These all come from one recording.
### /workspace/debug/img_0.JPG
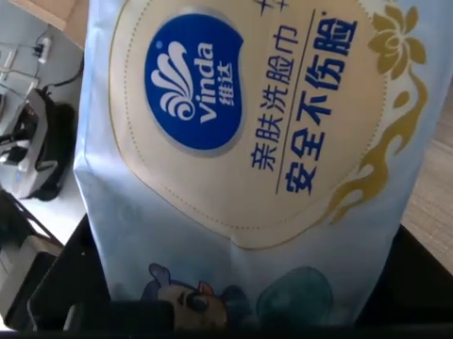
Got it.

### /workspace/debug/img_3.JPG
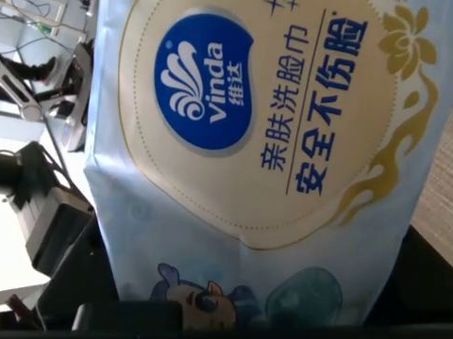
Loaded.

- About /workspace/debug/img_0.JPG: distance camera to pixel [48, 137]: 1.513 metres
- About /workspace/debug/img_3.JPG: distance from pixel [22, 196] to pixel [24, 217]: 0.045 metres
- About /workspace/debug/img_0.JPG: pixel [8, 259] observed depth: 0.508 metres
